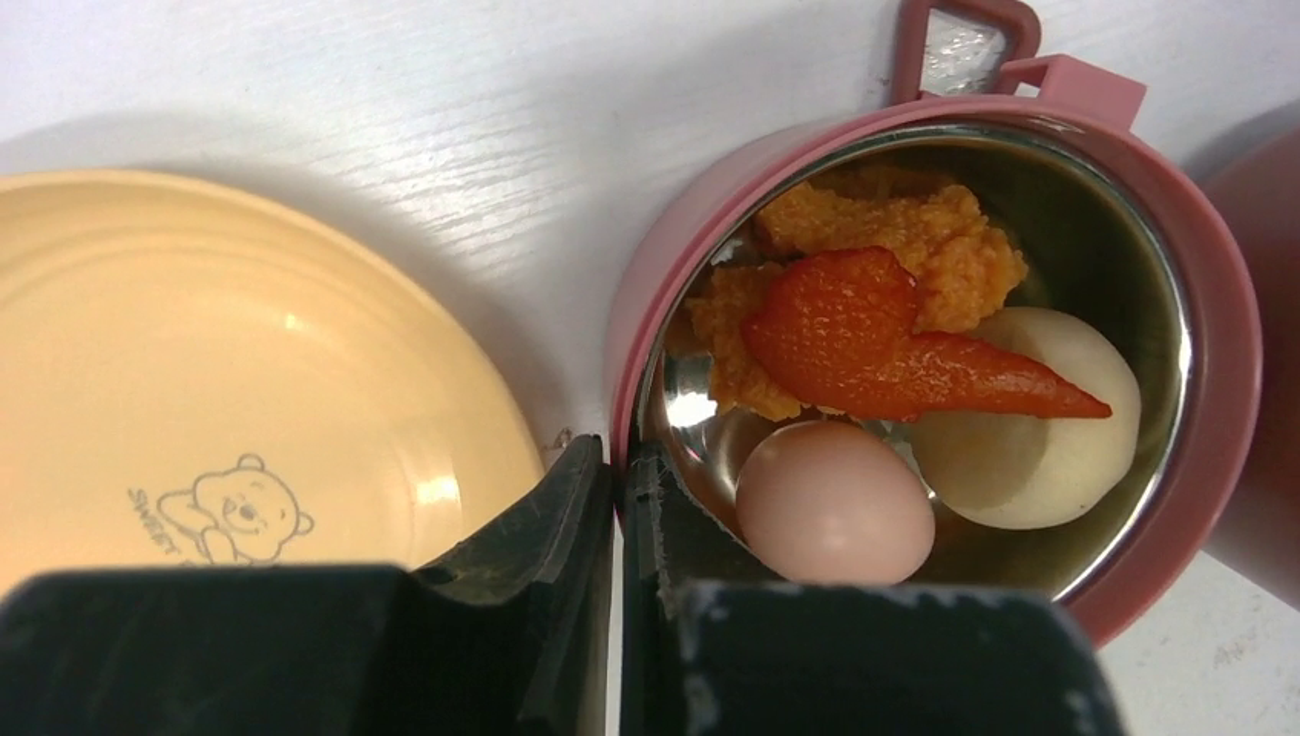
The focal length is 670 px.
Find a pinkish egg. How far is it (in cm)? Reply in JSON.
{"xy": [833, 505], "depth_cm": 16.9}
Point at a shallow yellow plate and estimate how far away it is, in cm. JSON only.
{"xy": [259, 413], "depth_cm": 19.0}
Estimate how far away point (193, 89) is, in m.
0.167
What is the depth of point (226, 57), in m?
0.166
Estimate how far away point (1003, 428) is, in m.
0.167
